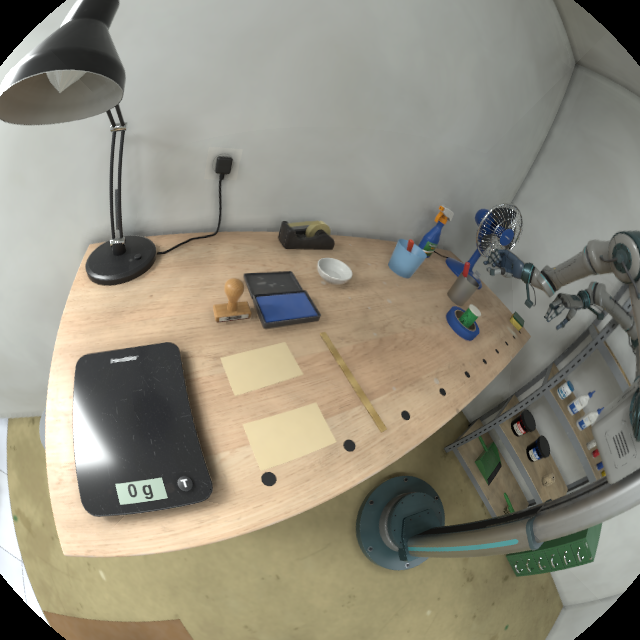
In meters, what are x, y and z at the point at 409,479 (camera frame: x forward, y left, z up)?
(1.070, -0.481, -0.857)

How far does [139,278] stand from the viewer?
1.254 feet

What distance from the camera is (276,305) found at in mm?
433

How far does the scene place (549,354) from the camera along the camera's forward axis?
1.005 m

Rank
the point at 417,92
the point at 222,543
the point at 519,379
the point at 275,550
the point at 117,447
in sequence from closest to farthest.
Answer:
the point at 117,447, the point at 417,92, the point at 222,543, the point at 275,550, the point at 519,379

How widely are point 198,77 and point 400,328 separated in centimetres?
69.3

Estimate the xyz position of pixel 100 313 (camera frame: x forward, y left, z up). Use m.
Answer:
(0.301, 0.373, 0.011)

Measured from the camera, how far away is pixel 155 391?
0.825ft

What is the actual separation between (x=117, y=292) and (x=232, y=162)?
35.7 cm

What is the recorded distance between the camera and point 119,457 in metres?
0.179

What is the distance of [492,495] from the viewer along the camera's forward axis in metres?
1.012

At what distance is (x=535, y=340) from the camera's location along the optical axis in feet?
3.564

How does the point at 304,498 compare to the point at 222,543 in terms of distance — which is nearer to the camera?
the point at 304,498

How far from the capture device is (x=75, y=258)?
0.387m

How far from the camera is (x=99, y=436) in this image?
7.13 inches

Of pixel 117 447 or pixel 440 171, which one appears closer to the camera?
pixel 117 447

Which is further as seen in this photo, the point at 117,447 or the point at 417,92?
the point at 417,92

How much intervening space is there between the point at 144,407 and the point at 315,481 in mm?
229

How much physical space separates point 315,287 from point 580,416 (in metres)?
1.559

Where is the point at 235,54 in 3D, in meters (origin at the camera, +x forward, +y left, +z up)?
(0.256, 0.165, 0.520)

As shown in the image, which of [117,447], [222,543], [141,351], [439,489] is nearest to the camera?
[117,447]

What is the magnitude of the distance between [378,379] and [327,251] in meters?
0.397

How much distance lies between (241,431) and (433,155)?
93.5 centimetres
